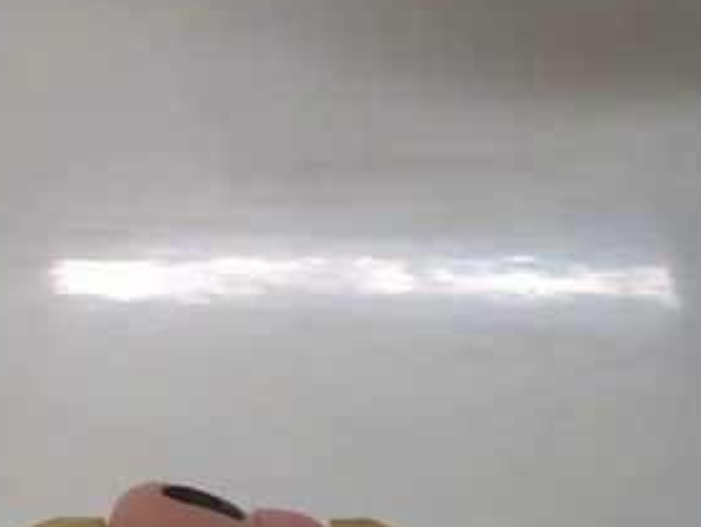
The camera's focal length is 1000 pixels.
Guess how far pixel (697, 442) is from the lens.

14.3 cm

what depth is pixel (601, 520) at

15.4 cm

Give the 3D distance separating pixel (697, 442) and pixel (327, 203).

5.9 cm

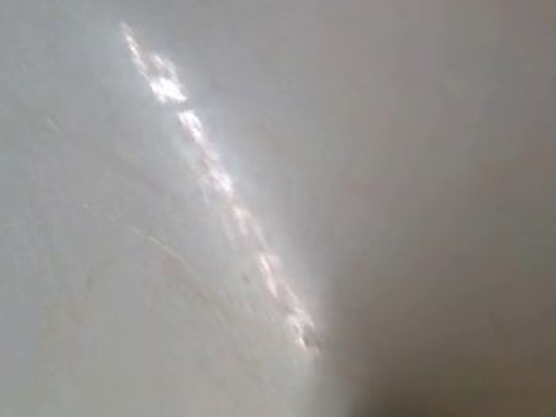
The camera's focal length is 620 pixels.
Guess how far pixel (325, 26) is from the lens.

7.9 cm

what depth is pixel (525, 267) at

7.7 cm

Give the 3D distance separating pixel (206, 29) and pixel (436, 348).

5.3 cm

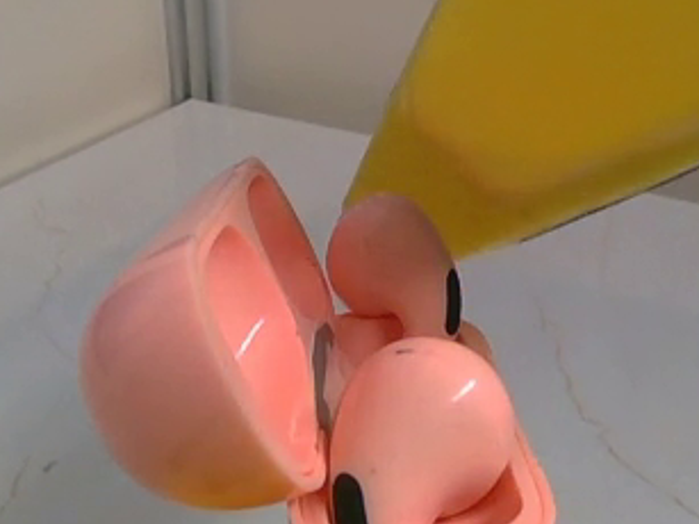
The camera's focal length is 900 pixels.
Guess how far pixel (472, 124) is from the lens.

8.2 cm

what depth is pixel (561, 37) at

7.4 cm

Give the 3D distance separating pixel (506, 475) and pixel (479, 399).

0.9 cm

